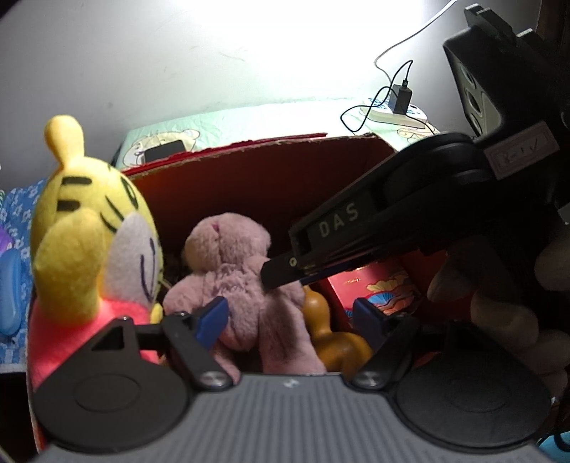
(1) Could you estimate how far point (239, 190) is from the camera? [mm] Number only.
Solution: 217
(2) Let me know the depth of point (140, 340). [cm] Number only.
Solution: 7.9
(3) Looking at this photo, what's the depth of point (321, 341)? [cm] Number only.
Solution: 18.8
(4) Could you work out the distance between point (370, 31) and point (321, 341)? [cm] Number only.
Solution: 71.7
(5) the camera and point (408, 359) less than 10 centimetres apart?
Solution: Yes.
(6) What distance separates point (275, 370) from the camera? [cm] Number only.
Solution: 14.5
